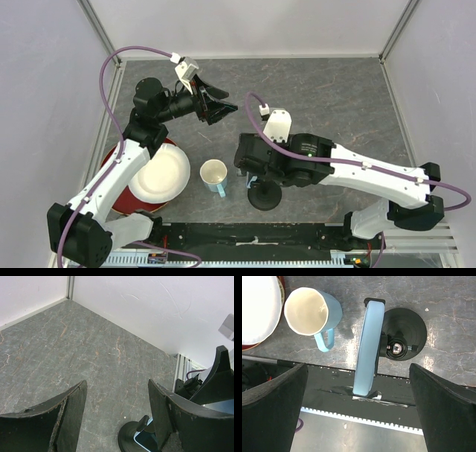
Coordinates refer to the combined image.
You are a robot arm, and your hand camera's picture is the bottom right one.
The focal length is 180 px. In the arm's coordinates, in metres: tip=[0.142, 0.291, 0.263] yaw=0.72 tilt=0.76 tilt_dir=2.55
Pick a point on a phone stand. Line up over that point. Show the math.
Phone stand: pixel (409, 328)
Spot straight below the gripper: (361, 364)
Gap right in the image ~ 0.046 m
Gap up in the image ~ 0.019 m
Image right, in the arm's axes = (cos(yaw), sin(yaw)) = (cos(0.72), sin(0.72)) = (0.752, 0.659)
Image up, in the arm's axes = (-sin(yaw), cos(yaw)) = (-0.659, 0.752)
Move = gap right * image right + gap up * image up = 0.046 * (0.752, 0.659) + 0.019 * (-0.659, 0.752) = (0.022, 0.045) m
Goal = tip + move = (0.142, 0.291) + (0.022, 0.045) = (0.164, 0.336) m
Length of the move = sqrt(0.022**2 + 0.045**2) = 0.050 m
Lined up already (within 0.02 m)? 0.050 >= 0.02, so no
